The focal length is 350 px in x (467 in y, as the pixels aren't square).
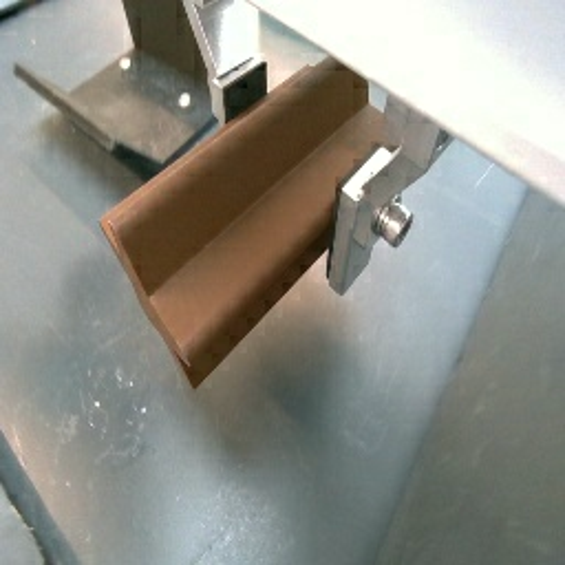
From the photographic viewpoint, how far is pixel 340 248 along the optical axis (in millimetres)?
115

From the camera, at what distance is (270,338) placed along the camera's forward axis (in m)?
0.182

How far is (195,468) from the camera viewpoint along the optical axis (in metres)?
0.153

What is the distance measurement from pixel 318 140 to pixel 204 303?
6.9 cm

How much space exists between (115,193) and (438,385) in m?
0.219

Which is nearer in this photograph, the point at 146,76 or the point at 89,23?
the point at 146,76

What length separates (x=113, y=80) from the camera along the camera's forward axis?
0.292 m

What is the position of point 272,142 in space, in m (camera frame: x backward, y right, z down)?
(-0.124, -0.001, -0.038)

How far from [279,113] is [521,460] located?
12.2cm

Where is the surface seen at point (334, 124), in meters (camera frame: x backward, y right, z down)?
(-0.140, 0.024, -0.048)

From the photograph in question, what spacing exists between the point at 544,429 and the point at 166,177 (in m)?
0.140

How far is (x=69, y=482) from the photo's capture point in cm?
15.2

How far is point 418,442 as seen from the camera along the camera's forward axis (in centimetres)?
15.4

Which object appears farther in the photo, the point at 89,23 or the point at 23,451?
the point at 89,23

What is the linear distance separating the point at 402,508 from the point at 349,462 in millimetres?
26

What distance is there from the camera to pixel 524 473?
111 mm

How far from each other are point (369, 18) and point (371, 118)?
8.3cm

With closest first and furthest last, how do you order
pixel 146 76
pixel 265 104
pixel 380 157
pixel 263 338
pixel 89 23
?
pixel 380 157 < pixel 265 104 < pixel 263 338 < pixel 146 76 < pixel 89 23

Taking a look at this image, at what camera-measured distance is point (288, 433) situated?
15.9 centimetres

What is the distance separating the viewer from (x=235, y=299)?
0.348 feet

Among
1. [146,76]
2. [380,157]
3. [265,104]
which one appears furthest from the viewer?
[146,76]

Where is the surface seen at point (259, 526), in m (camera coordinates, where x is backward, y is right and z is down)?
(-0.142, -0.007, 0.076)

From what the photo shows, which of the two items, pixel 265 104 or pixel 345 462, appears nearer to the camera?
pixel 265 104
